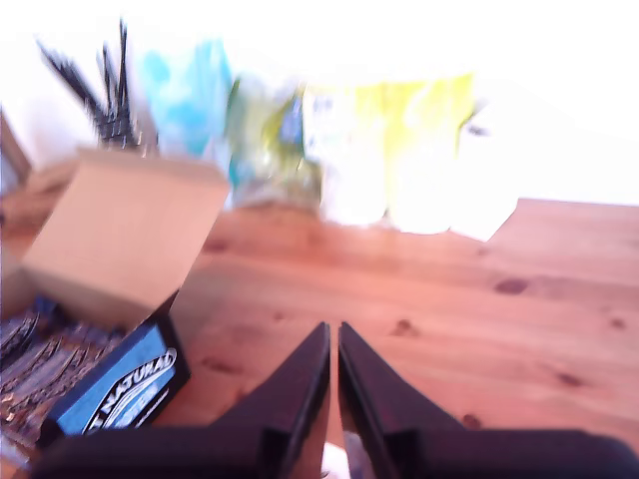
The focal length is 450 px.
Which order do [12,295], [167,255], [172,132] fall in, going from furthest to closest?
[172,132] → [12,295] → [167,255]

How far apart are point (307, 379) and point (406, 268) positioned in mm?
501

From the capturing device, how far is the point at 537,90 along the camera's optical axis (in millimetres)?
602

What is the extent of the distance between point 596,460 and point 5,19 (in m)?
1.101

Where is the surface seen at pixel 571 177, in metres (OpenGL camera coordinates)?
(0.354, 0.094, -0.655)

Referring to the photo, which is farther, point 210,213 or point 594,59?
point 594,59

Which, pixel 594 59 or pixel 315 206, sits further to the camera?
pixel 315 206

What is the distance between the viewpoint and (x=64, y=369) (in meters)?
0.473

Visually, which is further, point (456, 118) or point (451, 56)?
point (451, 56)

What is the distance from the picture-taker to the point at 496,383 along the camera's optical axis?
42.9 centimetres

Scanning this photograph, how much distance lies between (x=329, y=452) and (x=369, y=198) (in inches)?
14.89

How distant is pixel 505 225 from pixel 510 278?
120mm

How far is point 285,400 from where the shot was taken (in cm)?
8.7

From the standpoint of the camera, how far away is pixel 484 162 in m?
0.558

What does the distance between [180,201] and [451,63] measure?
0.372 metres

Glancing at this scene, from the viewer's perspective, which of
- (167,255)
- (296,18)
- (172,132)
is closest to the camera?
(167,255)

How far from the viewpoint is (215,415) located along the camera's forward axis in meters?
0.432

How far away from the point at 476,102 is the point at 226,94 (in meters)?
0.374

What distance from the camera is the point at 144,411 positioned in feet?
1.373

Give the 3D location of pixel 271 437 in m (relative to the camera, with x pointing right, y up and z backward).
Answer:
(-0.007, -0.026, -0.060)

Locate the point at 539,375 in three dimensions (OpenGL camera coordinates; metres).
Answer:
(0.203, -0.127, -0.431)

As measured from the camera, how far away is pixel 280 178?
0.715 m

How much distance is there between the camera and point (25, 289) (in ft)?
1.743
